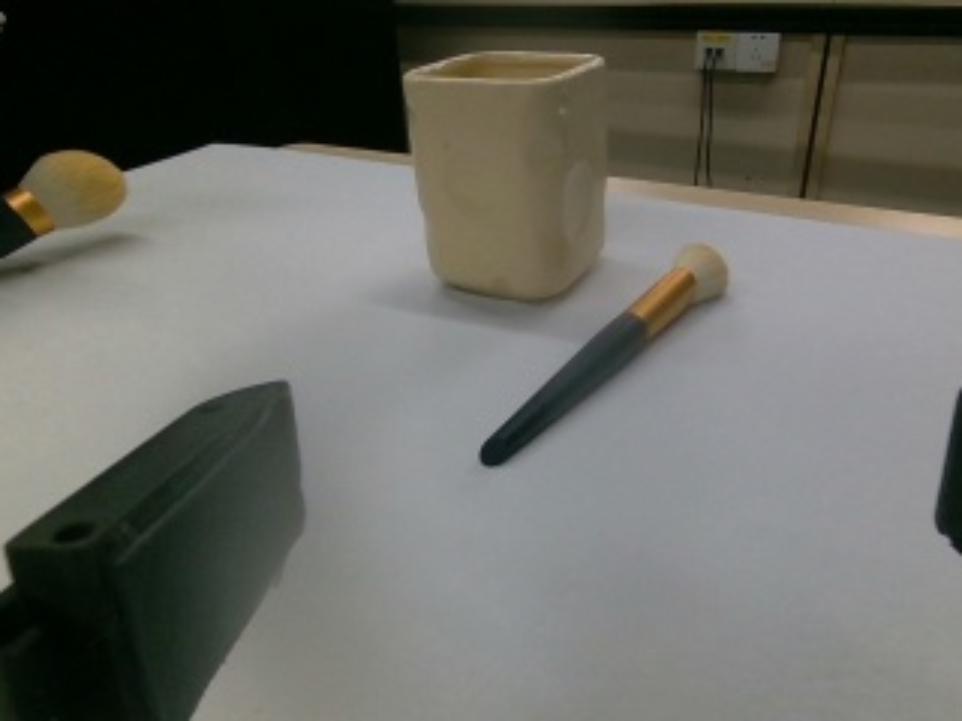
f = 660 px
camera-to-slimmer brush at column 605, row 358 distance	27.2 cm
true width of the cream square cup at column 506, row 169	9.6 cm
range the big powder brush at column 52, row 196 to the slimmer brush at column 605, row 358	37.4 cm
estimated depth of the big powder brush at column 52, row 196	40.4 cm
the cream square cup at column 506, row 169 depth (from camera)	29.6 cm
